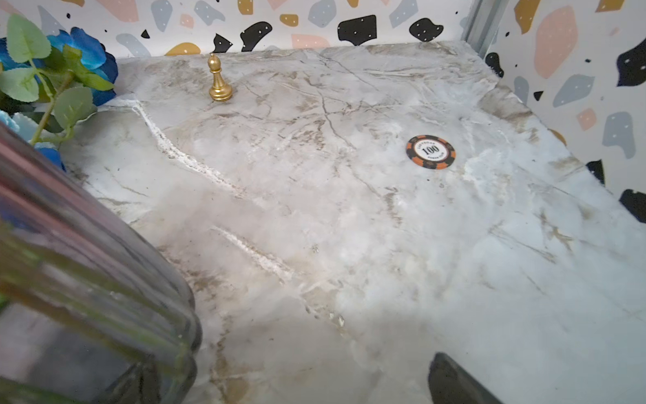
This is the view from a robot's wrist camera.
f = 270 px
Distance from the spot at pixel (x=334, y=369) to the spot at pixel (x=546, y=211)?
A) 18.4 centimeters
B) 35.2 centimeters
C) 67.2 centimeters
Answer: A
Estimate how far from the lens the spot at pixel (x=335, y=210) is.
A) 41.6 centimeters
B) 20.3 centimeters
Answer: B
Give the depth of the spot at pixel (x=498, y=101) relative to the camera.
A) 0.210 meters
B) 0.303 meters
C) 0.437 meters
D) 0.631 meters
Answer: B
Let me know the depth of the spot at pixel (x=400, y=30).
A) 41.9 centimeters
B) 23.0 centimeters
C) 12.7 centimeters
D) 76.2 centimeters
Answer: A
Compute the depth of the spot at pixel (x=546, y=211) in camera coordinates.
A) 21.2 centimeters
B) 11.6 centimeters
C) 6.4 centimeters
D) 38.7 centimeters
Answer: A
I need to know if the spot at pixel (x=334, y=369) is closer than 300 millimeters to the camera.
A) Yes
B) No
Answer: A
